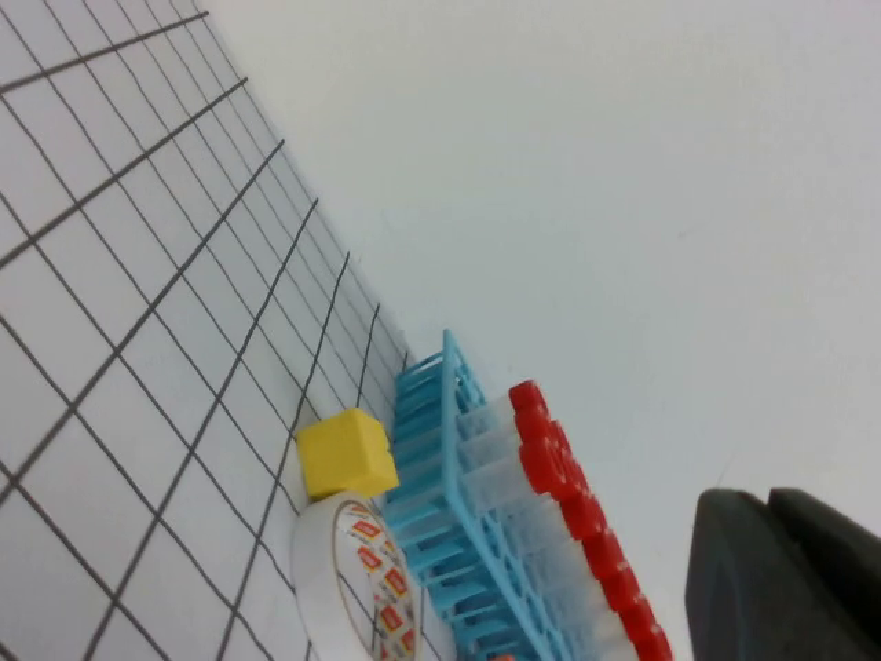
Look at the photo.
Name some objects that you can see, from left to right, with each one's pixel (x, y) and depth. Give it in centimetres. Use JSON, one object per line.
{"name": "white tape roll", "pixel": [340, 526], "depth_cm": 42.6}
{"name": "yellow cube", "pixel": [350, 449], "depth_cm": 40.9}
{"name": "blue tube rack", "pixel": [474, 580], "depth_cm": 50.3}
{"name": "clear tube with red cap", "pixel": [525, 395], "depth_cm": 52.5}
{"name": "clear tube with red cap", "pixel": [525, 424], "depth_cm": 49.5}
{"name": "clear tube with red cap", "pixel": [525, 473], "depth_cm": 46.5}
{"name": "clear tube with red cap", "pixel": [548, 522], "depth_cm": 52.7}

